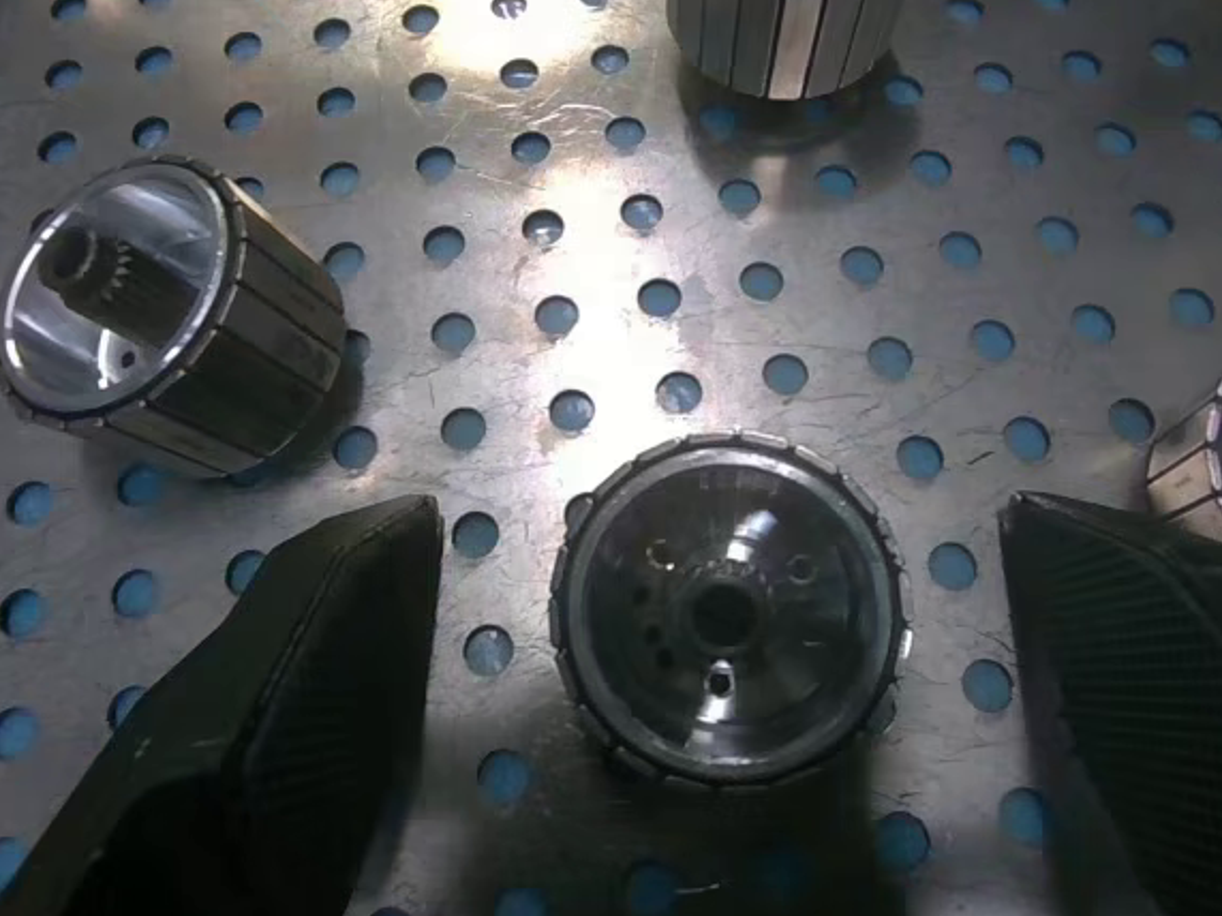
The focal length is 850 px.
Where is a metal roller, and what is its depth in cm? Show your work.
Location: (786, 13)
Endpoints: (668, 14), (897, 14)
Span in pixels = 897 - 668 = 229 px
True span ≈ 3.3 cm
Depth = focal length * true span / span in pixels = 850 * 3.3 / 229 = 12.2 cm
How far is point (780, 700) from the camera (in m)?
0.09
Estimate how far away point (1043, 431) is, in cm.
11.4
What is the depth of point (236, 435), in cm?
10.4
